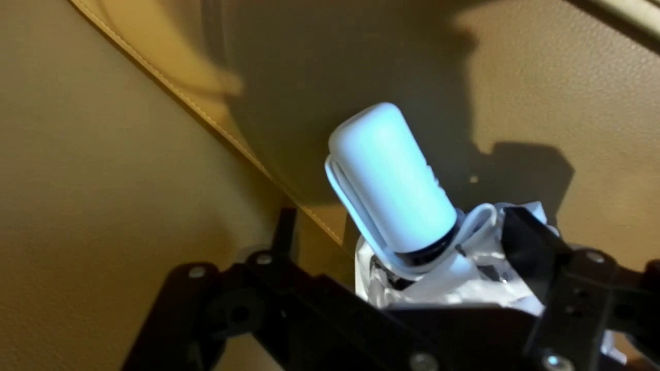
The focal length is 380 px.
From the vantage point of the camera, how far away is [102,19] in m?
0.236

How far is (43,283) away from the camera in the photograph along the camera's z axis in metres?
0.139

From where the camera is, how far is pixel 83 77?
211mm

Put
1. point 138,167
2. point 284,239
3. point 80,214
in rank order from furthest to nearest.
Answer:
1. point 138,167
2. point 80,214
3. point 284,239

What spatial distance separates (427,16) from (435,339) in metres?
0.133

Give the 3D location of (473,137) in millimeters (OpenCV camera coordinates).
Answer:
(65, -23, 174)

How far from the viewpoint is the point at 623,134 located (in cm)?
15.0

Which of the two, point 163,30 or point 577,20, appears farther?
point 163,30

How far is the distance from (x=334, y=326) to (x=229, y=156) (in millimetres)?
183

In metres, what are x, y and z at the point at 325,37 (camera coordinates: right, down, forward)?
(-0.003, -0.073, 0.185)

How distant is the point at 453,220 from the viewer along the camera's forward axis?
156 mm

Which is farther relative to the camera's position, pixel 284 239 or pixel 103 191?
pixel 103 191

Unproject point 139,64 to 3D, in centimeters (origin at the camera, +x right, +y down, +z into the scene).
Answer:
(-12.2, -7.8, 24.0)

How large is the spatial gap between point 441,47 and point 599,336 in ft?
0.412

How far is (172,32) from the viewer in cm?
22.1

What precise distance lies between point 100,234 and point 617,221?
224 mm

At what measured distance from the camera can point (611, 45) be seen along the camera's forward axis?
0.458 feet

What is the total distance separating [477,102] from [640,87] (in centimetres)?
5.7

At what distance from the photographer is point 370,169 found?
0.146 meters

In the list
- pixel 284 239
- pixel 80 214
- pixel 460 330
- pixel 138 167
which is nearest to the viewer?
pixel 460 330

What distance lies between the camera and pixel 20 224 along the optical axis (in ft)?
0.476

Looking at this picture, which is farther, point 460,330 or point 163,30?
point 163,30

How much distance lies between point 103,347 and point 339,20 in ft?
0.551
